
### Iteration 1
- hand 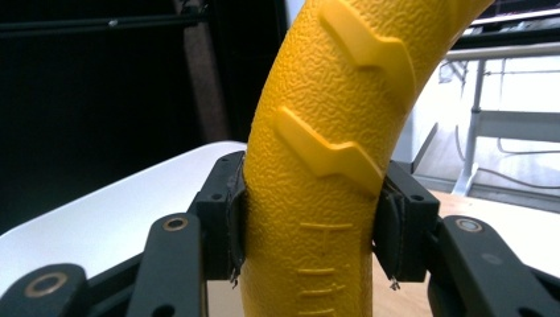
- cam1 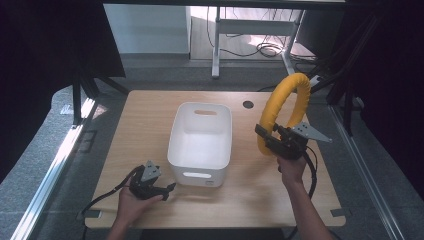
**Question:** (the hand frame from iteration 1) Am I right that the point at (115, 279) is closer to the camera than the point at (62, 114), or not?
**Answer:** yes

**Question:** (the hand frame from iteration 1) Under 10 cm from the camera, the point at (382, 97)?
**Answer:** yes


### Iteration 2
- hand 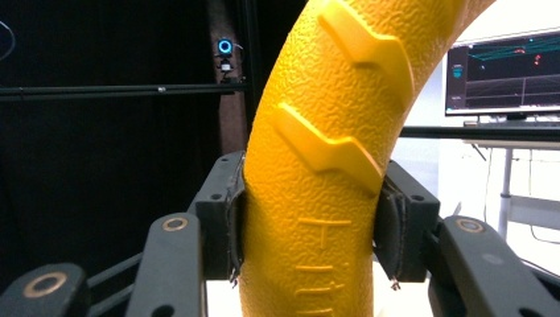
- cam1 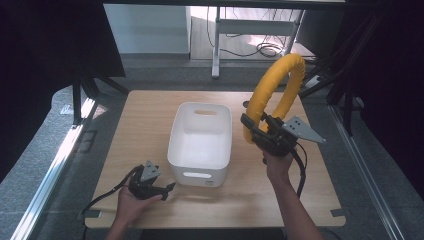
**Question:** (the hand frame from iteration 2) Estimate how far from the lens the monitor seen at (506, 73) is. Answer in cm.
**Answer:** 126.0 cm, roughly.

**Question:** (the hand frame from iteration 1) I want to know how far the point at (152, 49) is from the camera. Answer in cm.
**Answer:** It's roughly 126.3 cm from the lens.


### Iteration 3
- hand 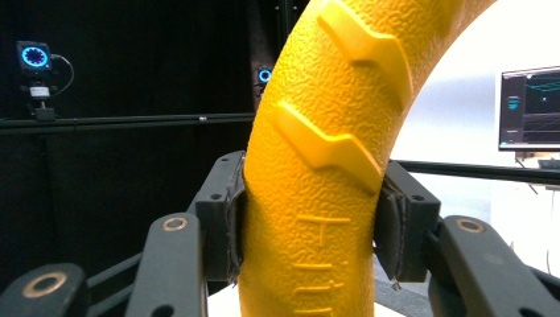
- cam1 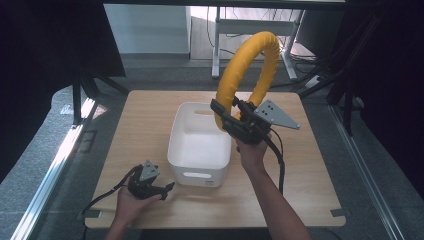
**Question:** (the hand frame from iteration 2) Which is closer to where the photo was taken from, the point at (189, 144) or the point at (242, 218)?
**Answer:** It's the point at (242, 218).

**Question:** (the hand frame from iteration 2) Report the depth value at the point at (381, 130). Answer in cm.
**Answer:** Approximately 6.9 cm.

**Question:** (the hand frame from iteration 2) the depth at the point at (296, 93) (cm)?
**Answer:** The camera is 6.9 cm from the point at (296, 93).

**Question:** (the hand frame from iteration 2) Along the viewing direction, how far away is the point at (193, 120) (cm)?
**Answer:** 137.6 cm from the camera.

